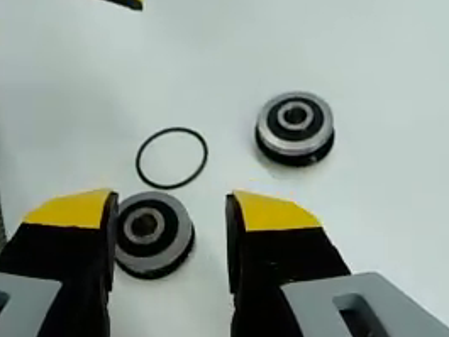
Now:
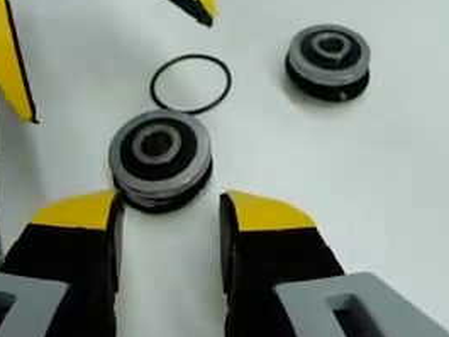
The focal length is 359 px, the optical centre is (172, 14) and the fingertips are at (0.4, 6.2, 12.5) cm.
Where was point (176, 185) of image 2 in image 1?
[163, 260]
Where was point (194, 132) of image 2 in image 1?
[175, 213]
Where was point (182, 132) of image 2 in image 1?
[164, 214]
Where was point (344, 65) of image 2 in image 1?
[310, 133]
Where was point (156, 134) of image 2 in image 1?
[143, 217]
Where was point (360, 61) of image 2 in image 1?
[324, 126]
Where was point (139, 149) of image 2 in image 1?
[130, 231]
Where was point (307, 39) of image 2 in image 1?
[273, 111]
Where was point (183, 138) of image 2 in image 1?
[166, 218]
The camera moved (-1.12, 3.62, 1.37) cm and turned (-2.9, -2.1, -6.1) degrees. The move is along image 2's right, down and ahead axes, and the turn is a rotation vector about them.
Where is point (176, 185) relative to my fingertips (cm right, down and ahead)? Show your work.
In image 1: (163, 260)
Lens distortion: too large to triangulate
Estimated depth ≈ 12.0 cm
Right of the camera ≈ 0.1 cm
Down from the camera ≈ 6.2 cm
From the fingertips = (right, down, depth) - fingertips = (0.1, 6.2, 12.0) - (0.4, 6.2, 12.5) = (-0.3, 0.0, -0.5) cm
Between the fingers? yes
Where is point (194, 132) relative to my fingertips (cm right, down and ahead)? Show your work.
In image 1: (175, 213)
Lens distortion: too large to triangulate
Estimated depth ≈ 13.9 cm
Right of the camera ≈ 0.9 cm
Down from the camera ≈ 4.8 cm
From the fingertips = (right, down, depth) - fingertips = (0.9, 4.8, 13.9) - (0.4, 6.2, 12.5) = (0.5, -1.4, 1.4) cm
Between the fingers? maybe
